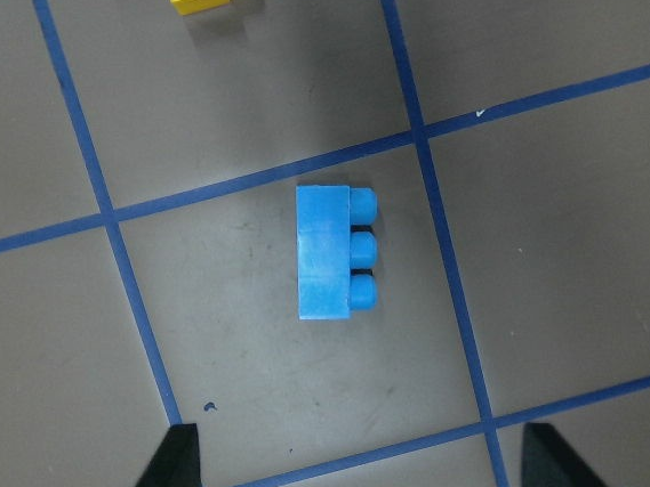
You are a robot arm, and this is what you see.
The surface at (x=592, y=357) appears at a camera distance of 16.8 inches.
In the real scene, the surface at (x=255, y=220) and the surface at (x=247, y=238) are separated by 0.6 inches, point to point.
As the crow flies, the surface at (x=536, y=289) to the surface at (x=345, y=38) is 9.5 inches.
The distance of the surface at (x=183, y=440) from the surface at (x=154, y=225) is about 11.3 inches.
The surface at (x=255, y=220) is at a depth of 15.8 inches.
The estimated depth of the surface at (x=183, y=440) from the camera is 5.3 inches.
The depth at the surface at (x=247, y=238) is 15.8 inches.
